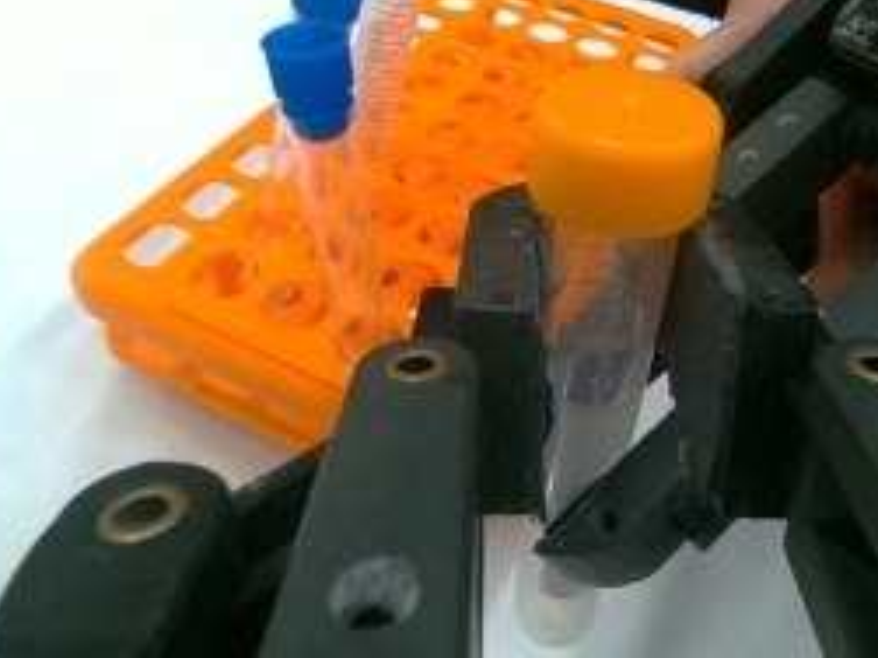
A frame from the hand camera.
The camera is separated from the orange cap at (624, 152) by 7.6 centimetres.
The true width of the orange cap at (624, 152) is 2.0 centimetres.
